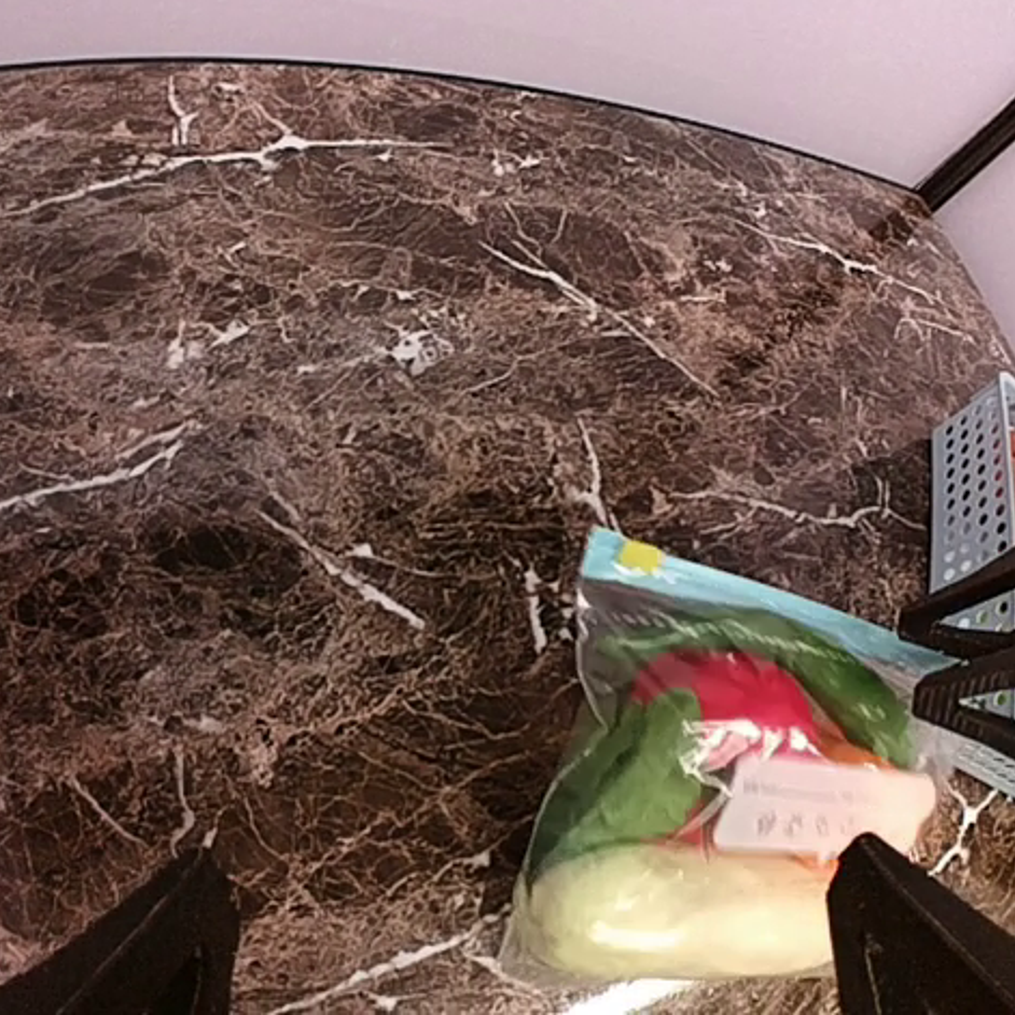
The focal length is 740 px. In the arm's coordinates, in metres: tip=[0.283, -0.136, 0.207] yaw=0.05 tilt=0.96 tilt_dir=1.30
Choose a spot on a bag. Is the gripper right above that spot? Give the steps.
Bag: at (748, 735)
Where the gripper would land: (319, 859)
Error right in the picture ≈ 0.128 m
Error up in the picture ≈ 0.042 m
Picture right, in the arm's axes = (cos(yaw), sin(yaw)) = (cos(0.05), sin(0.05)) = (0.999, 0.050)
Picture up, in the arm's axes = (-sin(yaw), cos(yaw)) = (-0.050, 0.999)
Move = error right * picture right + error up * picture up = 0.128 * (0.999, 0.050) + 0.042 * (-0.050, 0.999) = (0.126, 0.048) m
New position = tip + move = (0.283, -0.136) + (0.126, 0.048) = (0.409, -0.088) m
Length of the move = sqrt(0.126^2 + 0.048^2) = 0.135 m
Lined up (within 0.02 m)? 0.135 >= 0.02, so no
